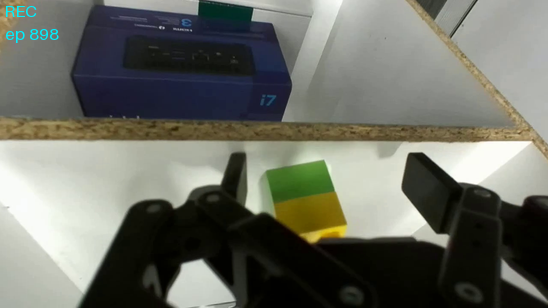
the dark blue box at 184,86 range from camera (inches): 10
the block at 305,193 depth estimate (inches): 6
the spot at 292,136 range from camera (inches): 6
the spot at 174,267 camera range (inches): 4
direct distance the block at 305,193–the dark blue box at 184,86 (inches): 6
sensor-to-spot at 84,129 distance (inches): 5
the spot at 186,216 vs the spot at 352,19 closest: spot at 186,216
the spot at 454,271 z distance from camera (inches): 3
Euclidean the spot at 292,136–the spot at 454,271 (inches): 4
